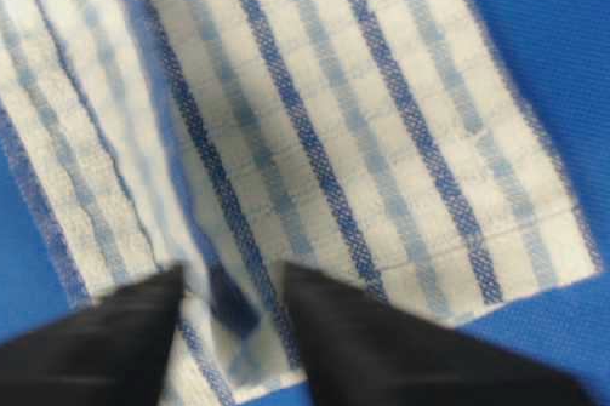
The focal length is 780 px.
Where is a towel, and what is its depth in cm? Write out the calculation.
Pixel: (231, 109)
Opposite edges: (23, 196), (479, 20)
Size in pixels = sqrt((479 - 23)^2 + (196 - 20)^2) = 489 px
Physical size ≈ 14.0 cm
Distance from the camera = focal length * physical size / size in pixels = 780 * 14.0 / 489 = 22.3 cm
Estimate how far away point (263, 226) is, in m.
0.222
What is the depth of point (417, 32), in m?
0.213
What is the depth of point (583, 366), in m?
0.208
